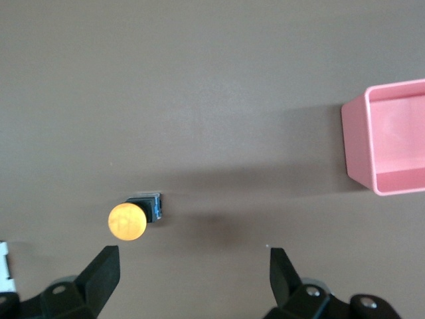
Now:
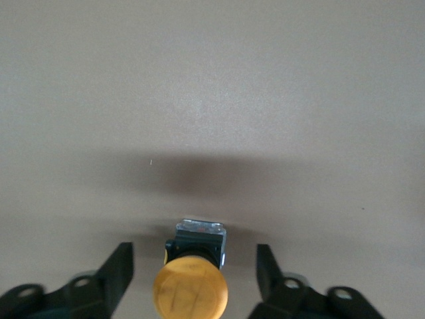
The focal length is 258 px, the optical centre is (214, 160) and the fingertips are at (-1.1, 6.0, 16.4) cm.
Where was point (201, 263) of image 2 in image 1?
[129, 205]
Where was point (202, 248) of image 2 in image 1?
[139, 203]
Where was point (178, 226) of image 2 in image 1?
[131, 196]
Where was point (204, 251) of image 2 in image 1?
[139, 204]
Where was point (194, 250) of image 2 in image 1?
[132, 203]
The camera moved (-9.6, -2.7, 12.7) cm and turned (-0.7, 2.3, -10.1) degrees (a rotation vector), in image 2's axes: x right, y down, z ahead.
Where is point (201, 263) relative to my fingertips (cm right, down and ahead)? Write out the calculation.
In image 1: (129, 205)
Lens distortion: small
With the camera's turn undone = (129, 205) rotated by (0.7, -2.3, 10.1) degrees = (111, 186)
Disparity in x = 111 − 201 = -90 px
Pixels from centre = 111 − 214 = -103 px
Depth = (focal length × move right − pixels from centre × move ahead) / disparity = (258 × (-9.6) − (-103) × 12.7) / (-90) = (-2476.8 − (-1308.1)) / (-90) = -1168.7 / (-90) = 13.0 cm
Right of the camera = (x − centre x) × depth / focal length = (201 − 214) × 13.0 / 258 = -0.7 cm
Down from the camera = (y − centre y) × depth / focal length = (263 − 160) × 13.0 / 258 = 5.2 cm
From the fingertips = (right, down, depth) − fingertips = (-0.7, 5.2, 13.0) − (-1.1, 6.0, 16.4) = (0.4, -0.8, -3.4) cm
Between the fingers? maybe
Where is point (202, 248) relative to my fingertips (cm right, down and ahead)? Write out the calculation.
In image 1: (139, 203)
Lens distortion: small
With the camera's turn undone = (139, 203) rotated by (0.7, -2.3, 10.1) degrees = (122, 185)
Disparity in x = 122 − 202 = -80 px
Pixels from centre = 122 − 214 = -92 px
Depth = (focal length × move right − pixels from centre × move ahead) / disparity = (258 × (-9.6) − (-92) × 12.7) / (-80) = (-2476.8 − (-1168.4)) / (-80) = -1308.4 / (-80) = 16.4 cm
Right of the camera = (x − centre x) × depth / focal length = (202 − 214) × 16.4 / 258 = -0.8 cm
Down from the camera = (y − centre y) × depth / focal length = (248 − 160) × 16.4 / 258 = 5.6 cm
From the fingertips = (right, down, depth) − fingertips = (-0.8, 5.6, 16.4) − (-1.1, 6.0, 16.4) = (0.3, -0.4, 0.0) cm
Between the fingers? yes
